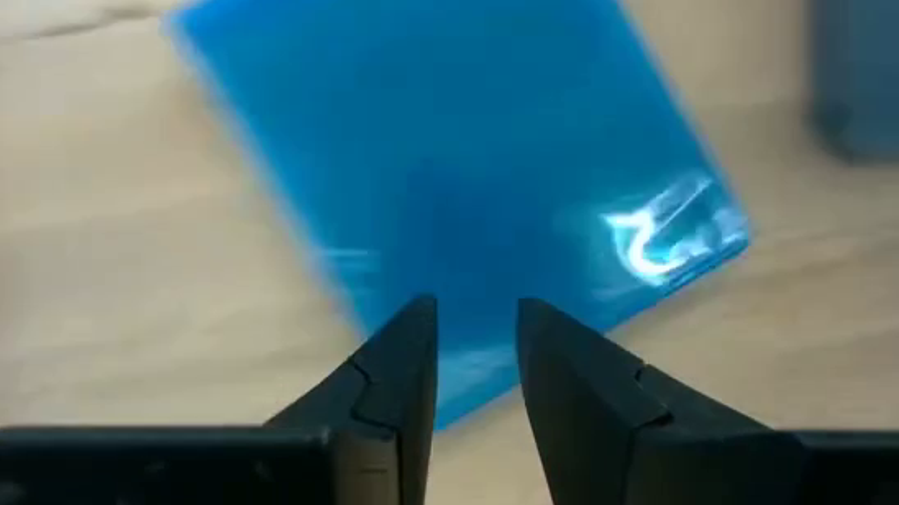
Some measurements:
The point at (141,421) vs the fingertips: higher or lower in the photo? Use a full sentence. The point at (141,421) is lower in the photo.
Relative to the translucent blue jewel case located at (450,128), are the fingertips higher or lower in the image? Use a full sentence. In the image, the fingertips appear lower than the translucent blue jewel case located at (450,128).
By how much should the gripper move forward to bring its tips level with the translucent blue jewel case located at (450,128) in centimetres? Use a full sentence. Along where the gripper points, the separation between its tips and the translucent blue jewel case is 10.0 cm.
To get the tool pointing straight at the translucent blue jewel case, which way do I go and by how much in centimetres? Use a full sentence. The lateral and vertical move bringing the gripper in line with the translucent blue jewel case is 0.6 cm left and 2.4 cm up.
